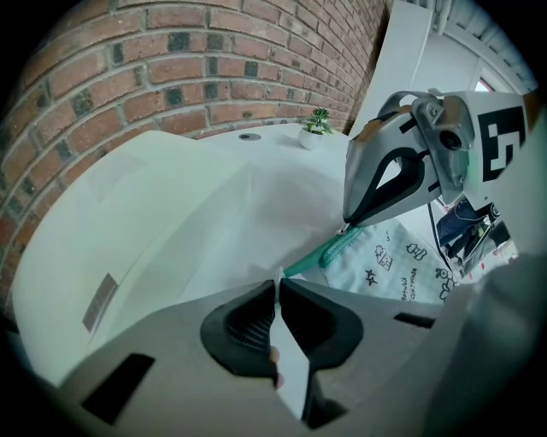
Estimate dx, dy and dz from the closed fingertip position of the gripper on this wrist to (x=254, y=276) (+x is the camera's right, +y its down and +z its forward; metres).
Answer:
(-0.027, 0.000, 0.000)

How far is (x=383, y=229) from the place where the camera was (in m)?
0.14

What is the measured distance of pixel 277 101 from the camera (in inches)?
13.77

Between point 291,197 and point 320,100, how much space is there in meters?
0.64

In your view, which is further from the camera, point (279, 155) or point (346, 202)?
point (279, 155)

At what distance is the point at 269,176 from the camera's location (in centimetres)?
20.4

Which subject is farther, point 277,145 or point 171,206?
point 277,145

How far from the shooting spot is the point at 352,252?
0.378ft

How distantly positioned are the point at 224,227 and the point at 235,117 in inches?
13.50

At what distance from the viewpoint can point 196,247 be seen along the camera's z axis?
0.09m

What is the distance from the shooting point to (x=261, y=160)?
0.761 feet

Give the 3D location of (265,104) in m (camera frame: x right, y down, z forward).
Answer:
(-0.030, -0.357, 0.331)

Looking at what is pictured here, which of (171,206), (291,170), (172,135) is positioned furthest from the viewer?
(291,170)

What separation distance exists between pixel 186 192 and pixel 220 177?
30 mm

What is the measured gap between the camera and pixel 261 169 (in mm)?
214

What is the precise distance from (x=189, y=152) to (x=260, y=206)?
4.00 inches

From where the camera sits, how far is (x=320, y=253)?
0.11m

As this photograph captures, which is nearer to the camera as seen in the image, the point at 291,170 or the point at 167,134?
the point at 167,134

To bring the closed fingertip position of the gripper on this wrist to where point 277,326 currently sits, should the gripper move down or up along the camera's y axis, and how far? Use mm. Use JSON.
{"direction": "down", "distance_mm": 36}

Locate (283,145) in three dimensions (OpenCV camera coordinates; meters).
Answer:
(0.020, -0.177, 0.293)

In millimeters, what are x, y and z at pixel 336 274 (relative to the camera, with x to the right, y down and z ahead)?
(55, 51, 104)

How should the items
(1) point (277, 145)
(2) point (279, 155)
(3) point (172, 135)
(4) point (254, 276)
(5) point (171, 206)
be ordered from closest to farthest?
(5) point (171, 206)
(4) point (254, 276)
(3) point (172, 135)
(2) point (279, 155)
(1) point (277, 145)

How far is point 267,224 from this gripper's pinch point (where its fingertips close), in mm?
60

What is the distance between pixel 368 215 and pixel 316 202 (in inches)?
3.02

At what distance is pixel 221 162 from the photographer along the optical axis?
0.11 metres

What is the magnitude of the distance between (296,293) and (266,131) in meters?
0.42

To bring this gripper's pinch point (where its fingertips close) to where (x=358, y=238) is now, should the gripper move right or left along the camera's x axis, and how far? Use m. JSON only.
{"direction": "right", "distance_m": 0.083}
